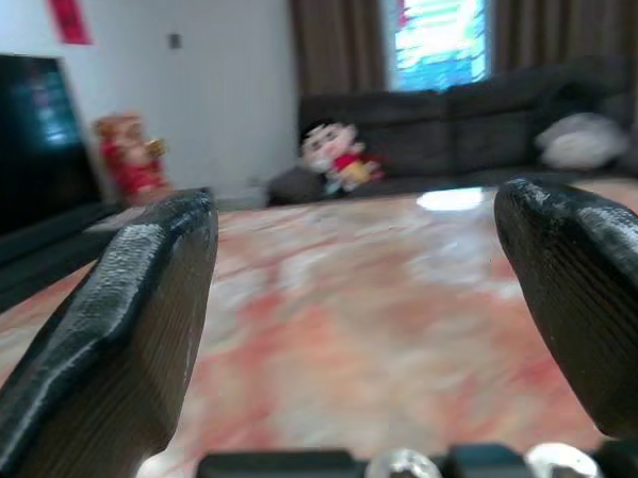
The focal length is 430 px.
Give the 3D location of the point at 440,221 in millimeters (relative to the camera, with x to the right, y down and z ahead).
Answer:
(176, -25, 630)

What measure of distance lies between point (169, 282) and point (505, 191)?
0.073m

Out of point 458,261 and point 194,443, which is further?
point 458,261

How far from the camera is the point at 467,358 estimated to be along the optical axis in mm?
318

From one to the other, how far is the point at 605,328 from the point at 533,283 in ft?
0.062

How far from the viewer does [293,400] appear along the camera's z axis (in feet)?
0.982

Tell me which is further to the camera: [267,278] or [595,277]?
[267,278]

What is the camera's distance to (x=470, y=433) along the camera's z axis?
25.1 cm

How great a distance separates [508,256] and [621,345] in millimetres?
35

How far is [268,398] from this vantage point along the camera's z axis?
0.305 m

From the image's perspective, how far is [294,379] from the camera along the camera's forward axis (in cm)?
32.1

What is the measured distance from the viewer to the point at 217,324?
0.424 metres

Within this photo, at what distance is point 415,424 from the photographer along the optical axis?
0.263 m

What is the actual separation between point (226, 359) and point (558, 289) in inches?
12.75

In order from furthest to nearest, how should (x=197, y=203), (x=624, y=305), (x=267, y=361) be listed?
(x=267, y=361) > (x=197, y=203) > (x=624, y=305)

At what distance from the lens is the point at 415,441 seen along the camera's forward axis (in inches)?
9.89

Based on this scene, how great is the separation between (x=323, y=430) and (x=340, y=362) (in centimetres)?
7.1

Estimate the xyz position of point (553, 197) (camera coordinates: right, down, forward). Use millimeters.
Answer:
(42, -8, 78)

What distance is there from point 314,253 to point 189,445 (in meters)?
0.325

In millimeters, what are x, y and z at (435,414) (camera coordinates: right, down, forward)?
(72, 109, 269)

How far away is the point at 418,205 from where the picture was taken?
29.22 inches

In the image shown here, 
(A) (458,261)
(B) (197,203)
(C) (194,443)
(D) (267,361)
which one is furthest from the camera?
(A) (458,261)

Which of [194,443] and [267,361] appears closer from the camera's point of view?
[194,443]
